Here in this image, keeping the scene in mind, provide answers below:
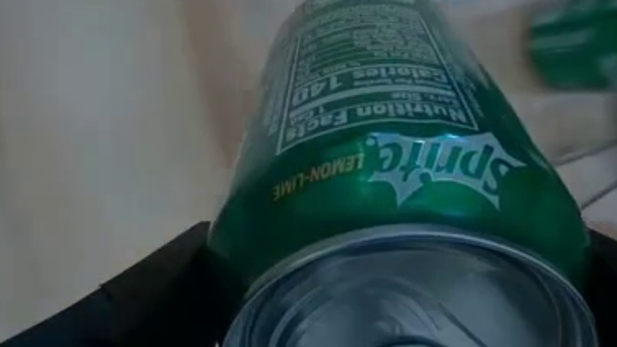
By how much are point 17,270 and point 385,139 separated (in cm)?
29.8

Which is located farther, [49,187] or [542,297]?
[49,187]

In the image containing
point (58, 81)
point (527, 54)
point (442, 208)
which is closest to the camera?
point (442, 208)

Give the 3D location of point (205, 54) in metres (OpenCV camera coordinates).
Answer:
(-0.060, -0.069, 0.309)

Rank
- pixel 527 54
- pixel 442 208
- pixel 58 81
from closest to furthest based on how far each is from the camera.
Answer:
pixel 442 208 < pixel 58 81 < pixel 527 54

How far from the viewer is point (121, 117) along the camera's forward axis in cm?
30.6

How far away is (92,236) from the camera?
0.31 m

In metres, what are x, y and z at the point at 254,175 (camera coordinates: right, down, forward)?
(-0.008, 0.000, 0.083)

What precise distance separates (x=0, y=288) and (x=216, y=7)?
201mm

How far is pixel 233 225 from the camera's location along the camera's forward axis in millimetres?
82

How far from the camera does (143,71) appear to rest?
0.30m

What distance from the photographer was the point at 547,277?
7.2 cm

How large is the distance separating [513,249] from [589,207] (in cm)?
34.5

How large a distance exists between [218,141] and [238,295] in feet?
0.81

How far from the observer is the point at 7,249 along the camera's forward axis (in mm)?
304

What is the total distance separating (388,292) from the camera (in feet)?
0.24

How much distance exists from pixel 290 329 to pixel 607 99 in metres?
0.36

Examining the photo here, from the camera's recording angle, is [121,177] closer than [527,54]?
Yes

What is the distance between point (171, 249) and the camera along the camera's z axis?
0.303 ft

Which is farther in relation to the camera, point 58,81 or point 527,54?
point 527,54

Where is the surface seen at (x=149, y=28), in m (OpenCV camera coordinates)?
(-0.090, -0.082, 0.302)

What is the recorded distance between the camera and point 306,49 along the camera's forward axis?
10.9 cm
